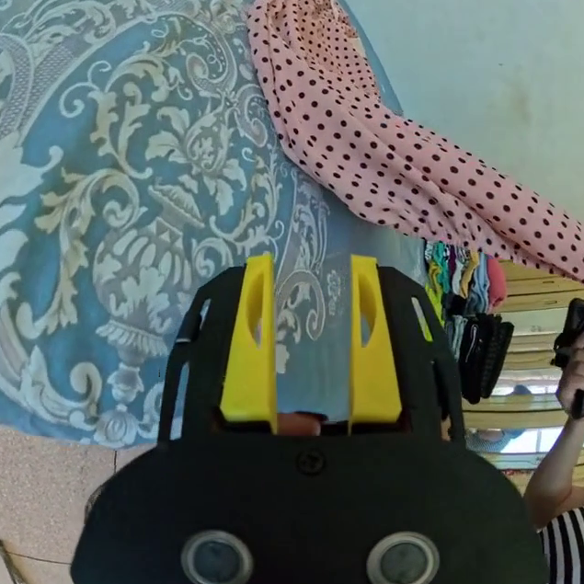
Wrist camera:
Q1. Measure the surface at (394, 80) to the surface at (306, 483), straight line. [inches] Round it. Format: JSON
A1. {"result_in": 40}

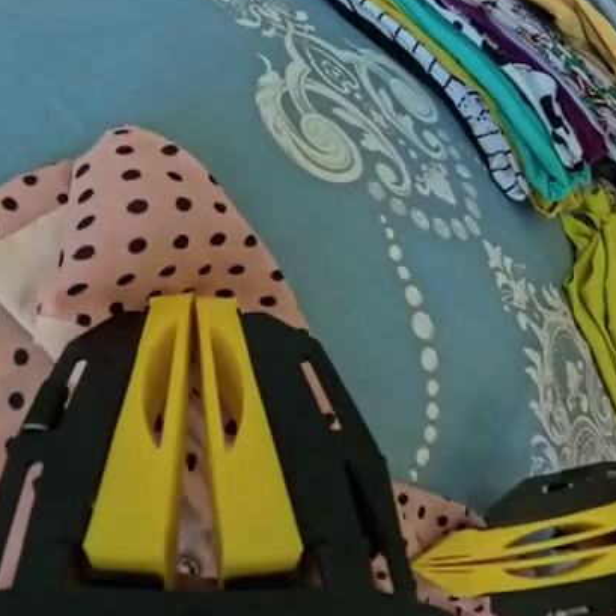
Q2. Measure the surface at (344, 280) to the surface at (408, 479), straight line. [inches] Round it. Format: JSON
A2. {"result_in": 5}

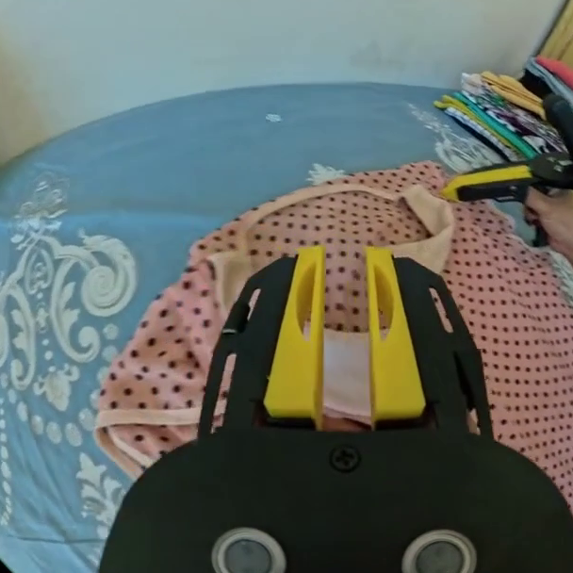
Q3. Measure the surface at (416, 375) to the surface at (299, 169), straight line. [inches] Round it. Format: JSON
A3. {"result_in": 12}

